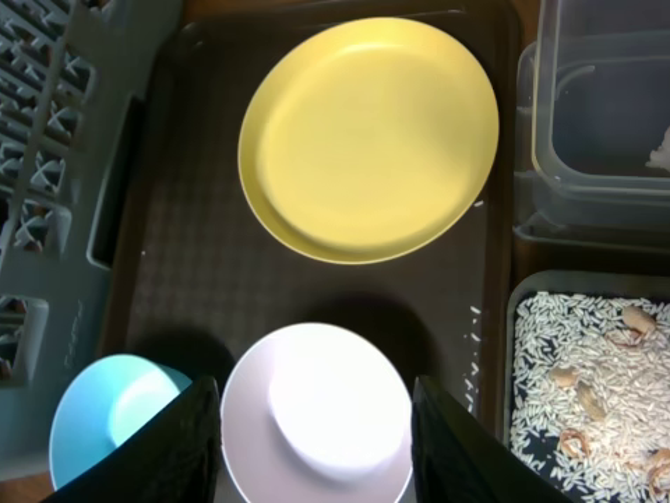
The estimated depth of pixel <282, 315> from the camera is 32.8 cm.
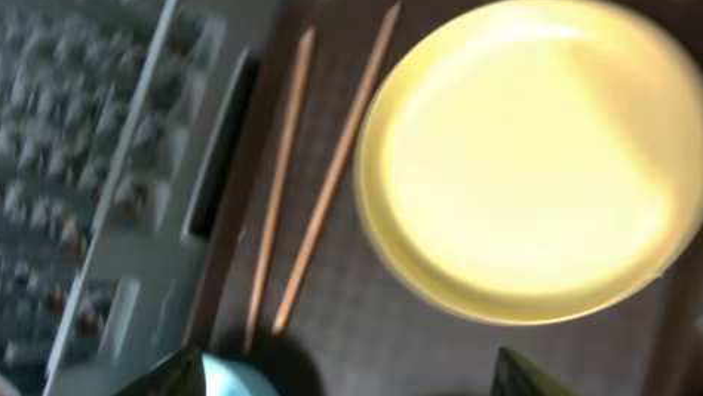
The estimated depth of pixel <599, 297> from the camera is 24.4 cm.
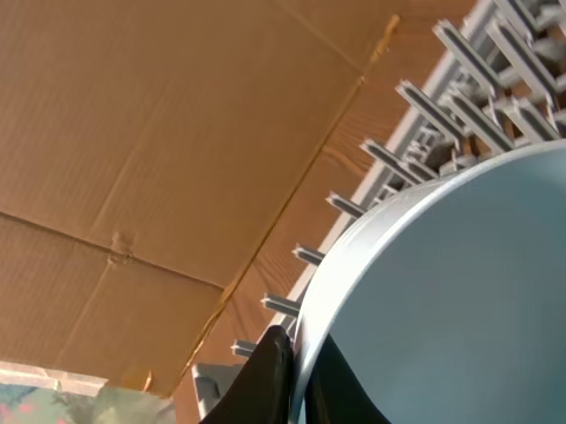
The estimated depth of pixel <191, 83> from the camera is 46.3 cm.
